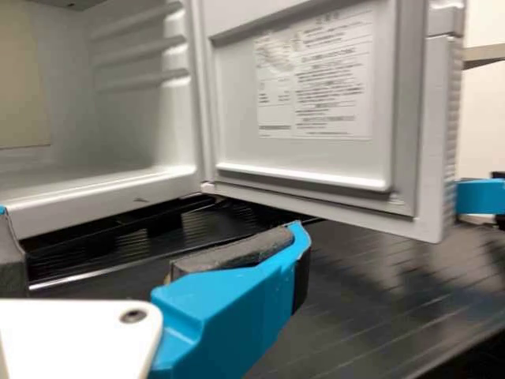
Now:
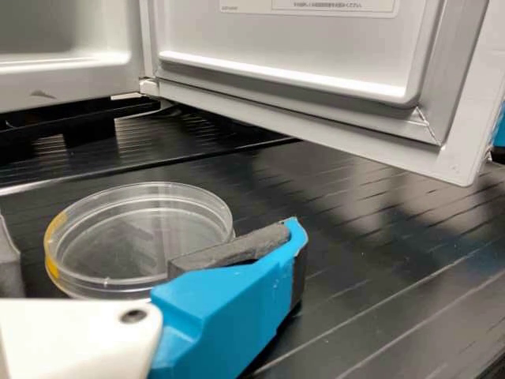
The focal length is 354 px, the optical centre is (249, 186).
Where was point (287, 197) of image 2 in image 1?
[315, 261]
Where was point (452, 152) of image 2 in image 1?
[424, 221]
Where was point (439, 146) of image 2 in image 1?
[413, 217]
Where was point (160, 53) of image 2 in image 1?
[217, 164]
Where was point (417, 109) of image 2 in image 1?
[393, 194]
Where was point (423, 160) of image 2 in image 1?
[404, 227]
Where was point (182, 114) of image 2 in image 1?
[232, 204]
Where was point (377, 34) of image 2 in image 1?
[360, 149]
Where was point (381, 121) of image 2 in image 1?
[372, 203]
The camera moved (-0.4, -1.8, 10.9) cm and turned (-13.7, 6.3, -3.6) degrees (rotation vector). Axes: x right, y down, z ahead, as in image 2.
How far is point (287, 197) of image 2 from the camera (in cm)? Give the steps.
Match in image 1: (315, 261)
Lens distortion: small
With the camera's turn undone = (315, 261) rotated by (13.7, -6.3, 3.6) degrees = (272, 177)
Shift in y = 177 − 197 = -20 px
Pixels from centre = 177 − 186 = -9 px
Depth = (focal length × move down − pixels from centre × move ahead) ÷ shift = (354 × (-1.8) − (-9) × 10.9) ÷ (-20) = (-637.2 − (-98.1)) ÷ (-20) = -539.1 ÷ (-20) = 27.0 cm
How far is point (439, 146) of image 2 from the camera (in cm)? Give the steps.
Match in image 1: (413, 217)
Lens distortion: small
With the camera's turn undone = (413, 217) rotated by (13.7, -6.3, 3.6) degrees = (369, 141)
Shift in x = 369 − 439 = -70 px
Pixels from centre = 369 − 249 = 120 px
Depth = (focal length × move right − pixels from centre × move ahead) ÷ shift = (354 × (-0.4) − 120 × 10.9) ÷ (-70) = (-141.6 − 1308) ÷ (-70) = -1449.6 ÷ (-70) = 20.7 cm
